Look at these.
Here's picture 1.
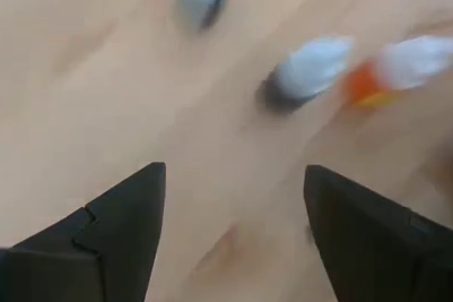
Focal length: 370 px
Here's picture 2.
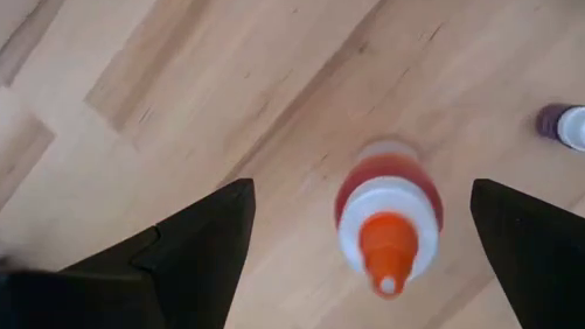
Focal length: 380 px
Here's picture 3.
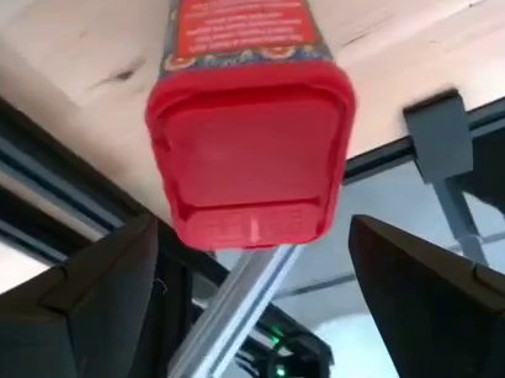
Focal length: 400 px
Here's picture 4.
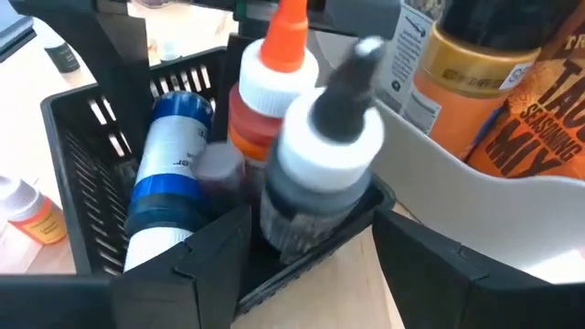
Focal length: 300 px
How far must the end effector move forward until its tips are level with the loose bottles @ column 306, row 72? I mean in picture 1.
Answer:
About 0.023 m.
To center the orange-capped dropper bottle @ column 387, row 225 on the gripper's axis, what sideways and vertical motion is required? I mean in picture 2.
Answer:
0.004 m right and 0.001 m down.
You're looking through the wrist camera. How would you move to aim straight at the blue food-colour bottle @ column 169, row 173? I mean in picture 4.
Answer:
0.060 m left and 0.010 m up.
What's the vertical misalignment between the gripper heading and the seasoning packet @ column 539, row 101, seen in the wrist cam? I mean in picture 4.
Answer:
0.037 m up.
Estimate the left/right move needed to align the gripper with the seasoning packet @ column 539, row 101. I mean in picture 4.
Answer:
0.103 m right.
